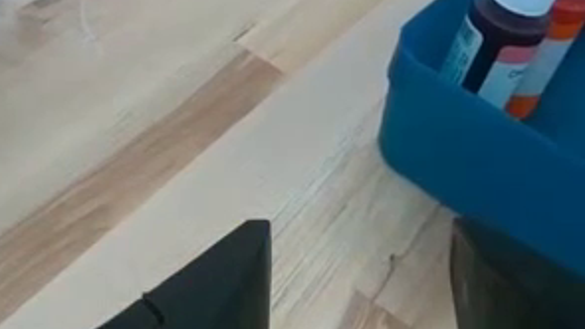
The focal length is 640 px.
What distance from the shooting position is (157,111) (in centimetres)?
30.3

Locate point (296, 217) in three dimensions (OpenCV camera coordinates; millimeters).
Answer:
(2, 22, 278)

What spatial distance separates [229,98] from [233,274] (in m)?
0.238

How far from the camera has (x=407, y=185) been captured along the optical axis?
299 millimetres

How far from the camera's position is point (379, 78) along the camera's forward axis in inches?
13.62

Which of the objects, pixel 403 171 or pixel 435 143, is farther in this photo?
pixel 403 171

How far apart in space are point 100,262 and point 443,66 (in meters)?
0.175

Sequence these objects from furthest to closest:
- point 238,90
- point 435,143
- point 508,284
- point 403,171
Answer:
point 238,90, point 403,171, point 435,143, point 508,284

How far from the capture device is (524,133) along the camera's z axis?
0.237 m

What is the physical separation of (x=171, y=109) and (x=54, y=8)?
9.4 cm

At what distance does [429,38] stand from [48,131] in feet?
0.578

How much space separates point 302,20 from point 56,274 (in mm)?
198

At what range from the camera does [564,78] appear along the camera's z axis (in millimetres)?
374

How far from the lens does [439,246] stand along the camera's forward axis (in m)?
0.281

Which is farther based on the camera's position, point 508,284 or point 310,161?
point 310,161

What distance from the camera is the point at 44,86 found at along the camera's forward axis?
30.1 cm

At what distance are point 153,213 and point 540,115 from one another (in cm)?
21.3

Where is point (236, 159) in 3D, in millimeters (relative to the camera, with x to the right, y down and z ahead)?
(-25, -3, 293)

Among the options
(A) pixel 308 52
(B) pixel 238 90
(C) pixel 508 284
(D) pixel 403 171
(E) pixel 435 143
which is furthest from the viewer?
(A) pixel 308 52

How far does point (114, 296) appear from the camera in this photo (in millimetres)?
241

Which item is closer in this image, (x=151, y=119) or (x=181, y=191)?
(x=181, y=191)

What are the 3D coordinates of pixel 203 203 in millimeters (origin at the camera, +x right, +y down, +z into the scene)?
(-38, 16, 274)

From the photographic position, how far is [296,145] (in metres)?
0.304
